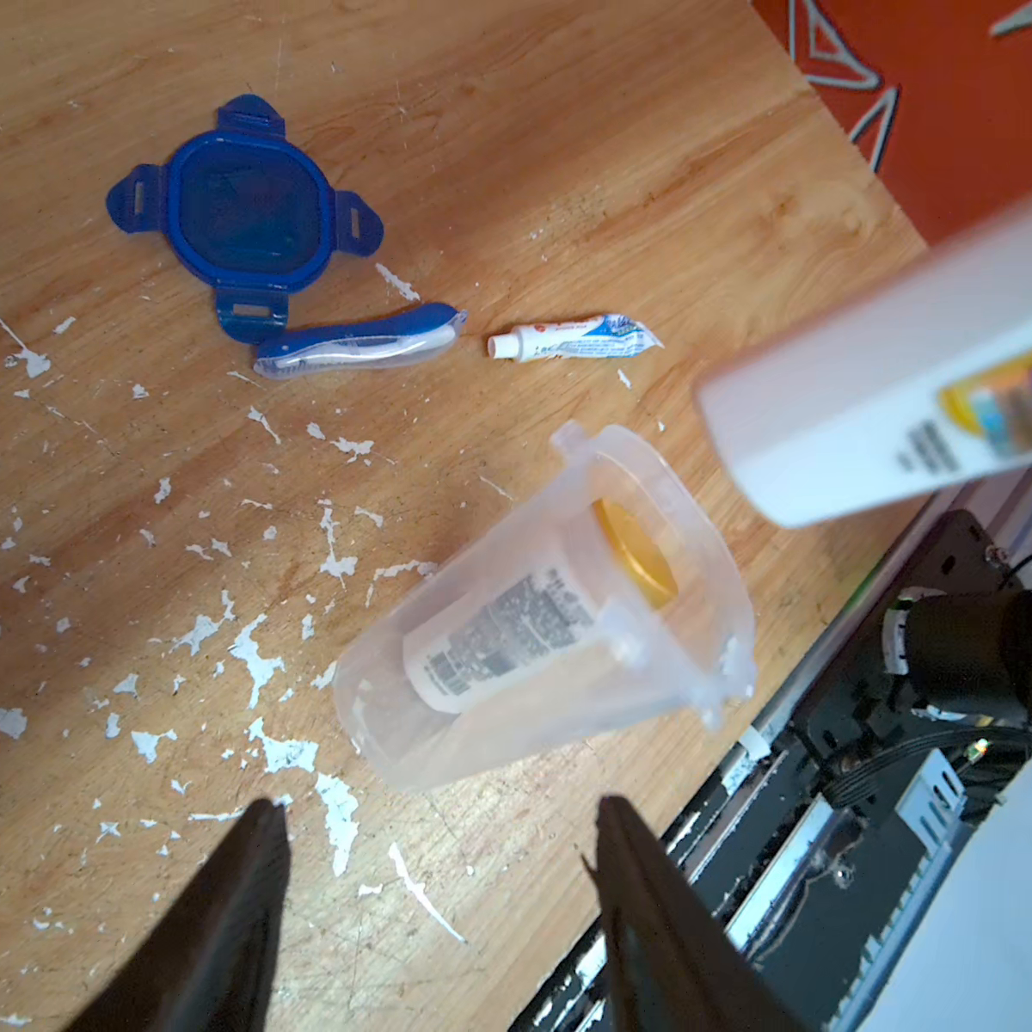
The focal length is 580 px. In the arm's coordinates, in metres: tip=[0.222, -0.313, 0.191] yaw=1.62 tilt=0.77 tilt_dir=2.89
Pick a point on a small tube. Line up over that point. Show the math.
Small tube: pixel (611, 334)
Going straight down, the gripper lands at: (335, 722)
Offset right in the picture ≈ 0.143 m
Offset up in the picture ≈ 0.189 m
Picture right, in the arm's axes = (cos(yaw), sin(yaw)) = (cos(1.62), sin(1.62)) = (-0.049, 0.999)
Picture up, in the arm's axes = (-sin(yaw), cos(yaw)) = (-0.999, -0.049)
Move = offset right × picture right + offset up × picture up = 0.143 × (-0.049, 0.999) + 0.189 × (-0.999, -0.049) = (-0.196, 0.134) m
Goal = tip + move = (0.222, -0.313) + (-0.196, 0.134) = (0.026, -0.179) m
Distance to move = √((-0.196)² + 0.134²) = 0.237 m
Lined up before moving (within 0.02 m)? 0.237 ≥ 0.02, so no
